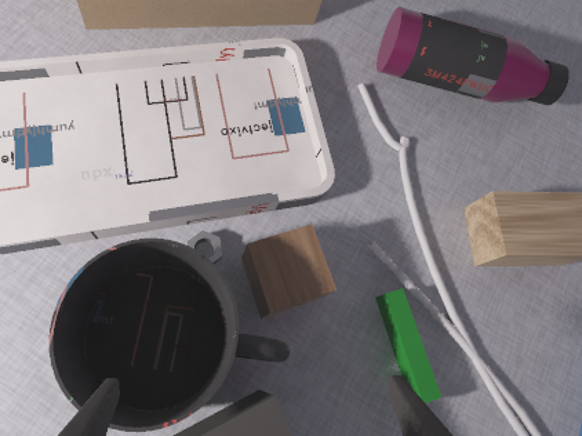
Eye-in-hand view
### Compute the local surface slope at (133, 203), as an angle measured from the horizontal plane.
around 0 degrees

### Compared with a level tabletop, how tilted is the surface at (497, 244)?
around 88 degrees

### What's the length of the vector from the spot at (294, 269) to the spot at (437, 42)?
around 18.3 centimetres

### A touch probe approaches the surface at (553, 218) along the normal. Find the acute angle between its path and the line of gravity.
around 0 degrees

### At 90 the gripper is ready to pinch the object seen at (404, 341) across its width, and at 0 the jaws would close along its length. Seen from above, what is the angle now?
around 75 degrees

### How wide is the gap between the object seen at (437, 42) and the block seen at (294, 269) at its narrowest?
around 13.4 centimetres

